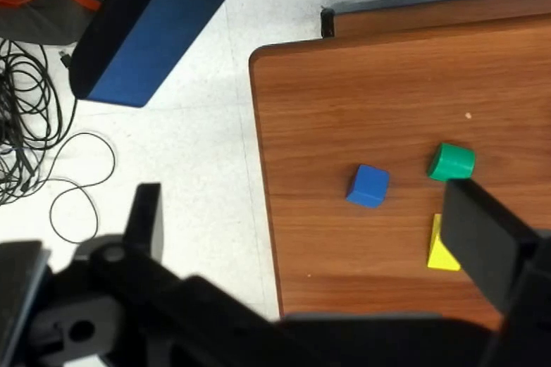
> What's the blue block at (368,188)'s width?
1.3 inches
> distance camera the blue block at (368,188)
19.9 inches
